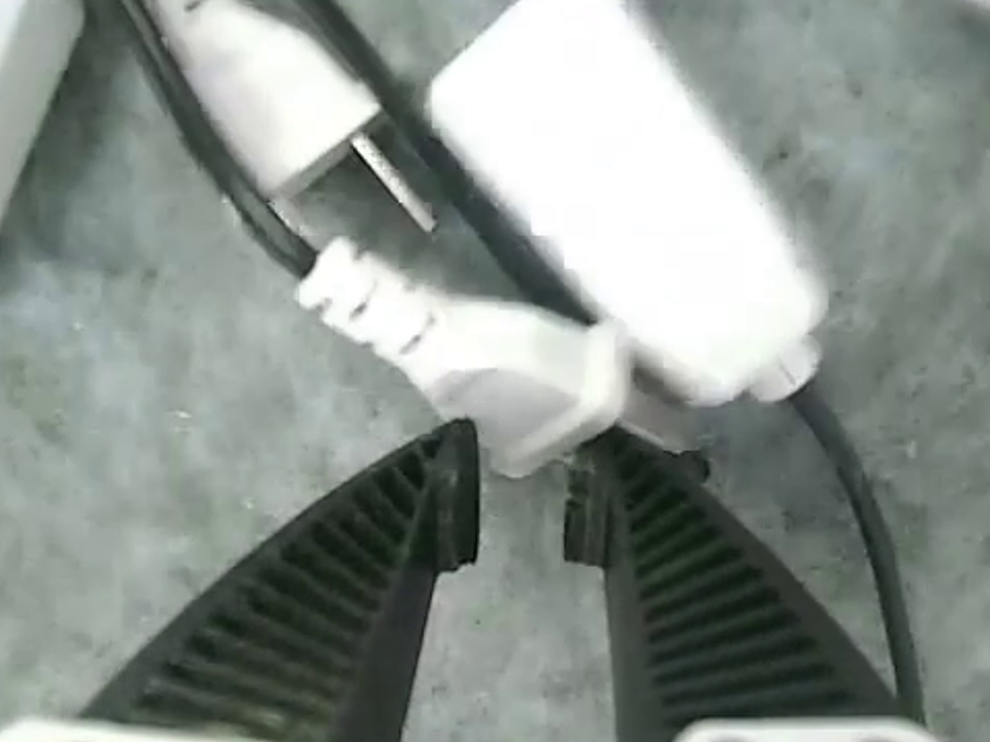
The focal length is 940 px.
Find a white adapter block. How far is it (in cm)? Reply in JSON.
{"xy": [565, 106], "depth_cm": 11.8}
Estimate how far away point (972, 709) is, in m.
0.150
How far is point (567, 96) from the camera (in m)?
0.117
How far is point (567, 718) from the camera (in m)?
0.147
